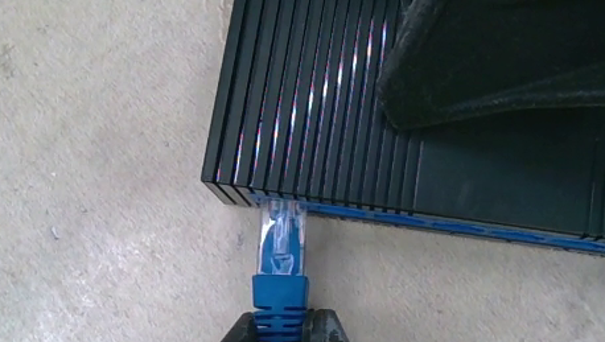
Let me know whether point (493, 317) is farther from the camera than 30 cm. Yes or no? No
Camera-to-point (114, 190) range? 16.7 cm
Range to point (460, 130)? 13.2 cm
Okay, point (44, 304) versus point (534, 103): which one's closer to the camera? Point (534, 103)
